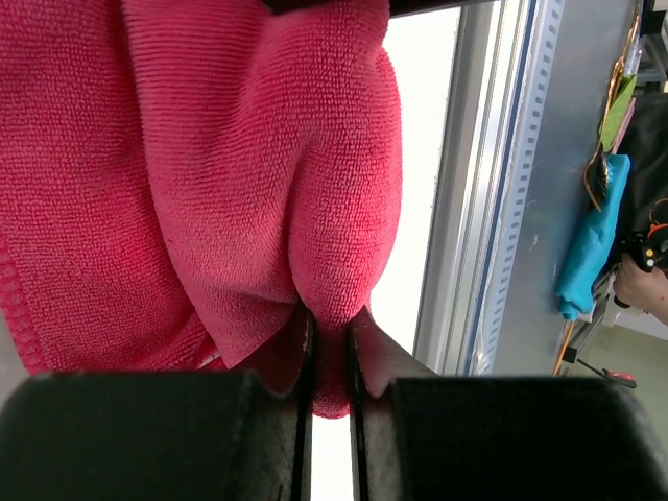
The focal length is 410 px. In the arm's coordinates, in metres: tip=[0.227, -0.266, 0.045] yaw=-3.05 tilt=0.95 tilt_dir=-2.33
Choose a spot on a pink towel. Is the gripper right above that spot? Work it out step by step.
Pink towel: pixel (208, 158)
Where the gripper would land: (263, 274)
Gap right in the image ~ -0.041 m
Gap up in the image ~ 0.054 m
Image right, in the arm's axes = (cos(yaw), sin(yaw)) = (cos(-3.05), sin(-3.05)) = (-0.996, -0.091)
Image up, in the arm's axes = (-sin(yaw), cos(yaw)) = (0.091, -0.996)
Move = gap right * image right + gap up * image up = -0.041 * (-0.996, -0.091) + 0.054 * (0.091, -0.996) = (0.046, -0.050) m
Target = tip + move = (0.227, -0.266) + (0.046, -0.050) = (0.273, -0.316) m
Length of the move = sqrt(0.046**2 + (-0.050)**2) = 0.068 m
Lined up (within 0.02 m)? 0.068 >= 0.02, so no
